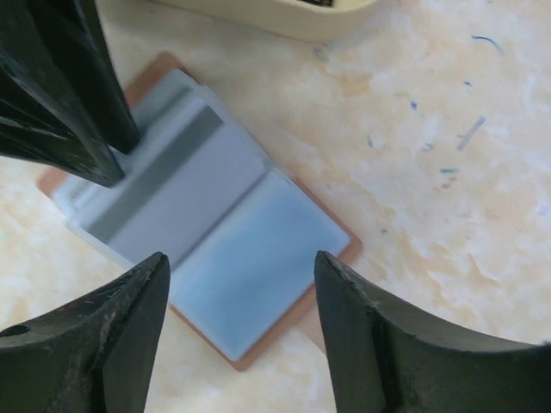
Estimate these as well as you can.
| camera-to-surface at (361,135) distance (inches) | 8.7 |
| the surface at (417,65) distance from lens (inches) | 8.8 |
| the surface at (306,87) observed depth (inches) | 8.5 |
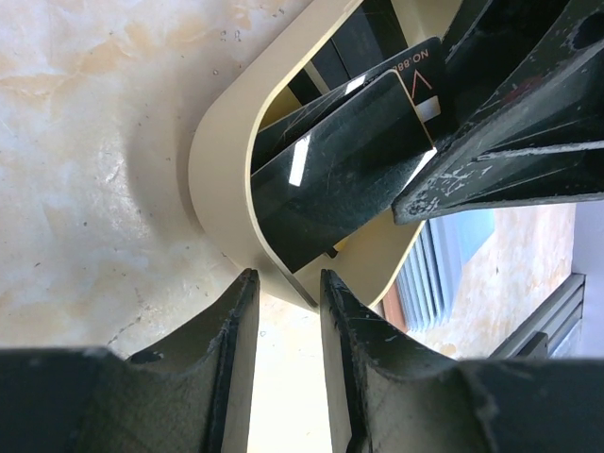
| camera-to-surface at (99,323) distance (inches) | 5.4 |
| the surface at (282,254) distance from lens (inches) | 6.2 |
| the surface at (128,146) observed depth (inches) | 5.4 |
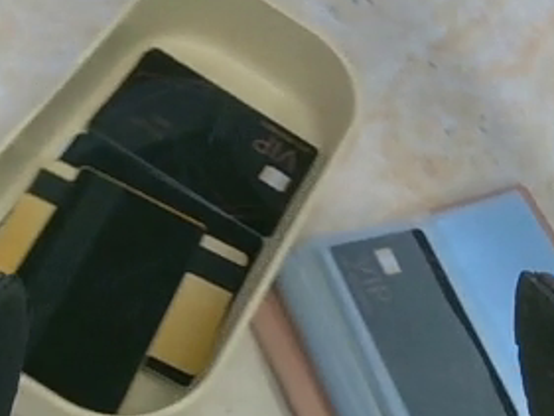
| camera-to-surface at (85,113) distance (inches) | 13.6 |
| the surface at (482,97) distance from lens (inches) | 17.1 |
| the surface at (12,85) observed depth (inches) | 13.6 |
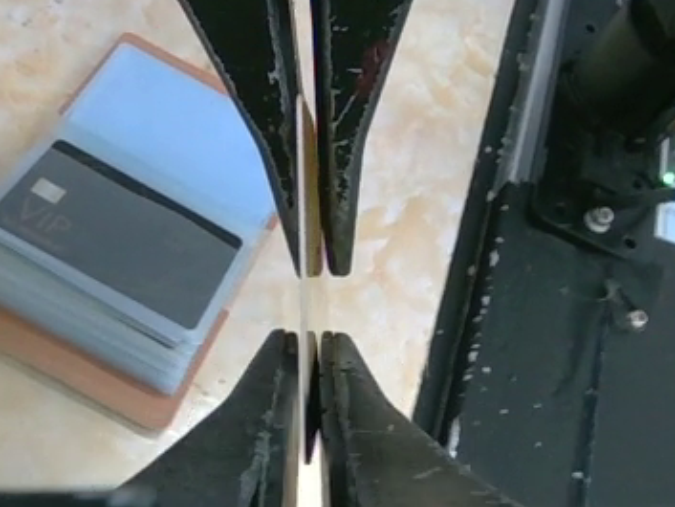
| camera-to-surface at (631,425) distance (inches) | 14.7 |
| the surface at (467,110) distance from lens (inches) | 17.3 |
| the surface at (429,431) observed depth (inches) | 3.9 |
